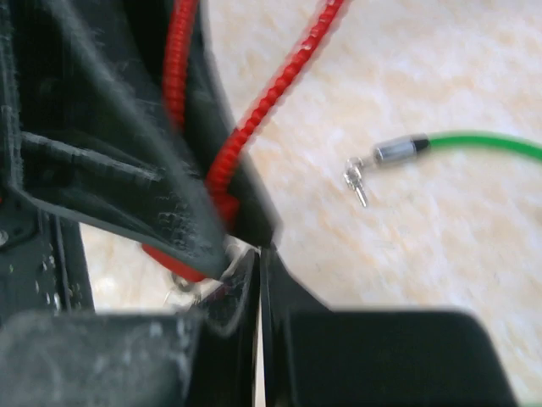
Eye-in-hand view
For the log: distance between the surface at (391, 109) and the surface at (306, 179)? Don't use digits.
six inches
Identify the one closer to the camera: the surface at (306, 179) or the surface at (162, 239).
the surface at (162, 239)
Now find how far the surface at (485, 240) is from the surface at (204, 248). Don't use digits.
thirteen inches
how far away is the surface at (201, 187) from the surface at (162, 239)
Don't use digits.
one inch
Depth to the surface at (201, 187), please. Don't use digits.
four inches
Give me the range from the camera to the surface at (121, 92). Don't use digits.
three inches
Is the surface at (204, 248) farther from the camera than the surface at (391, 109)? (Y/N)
N
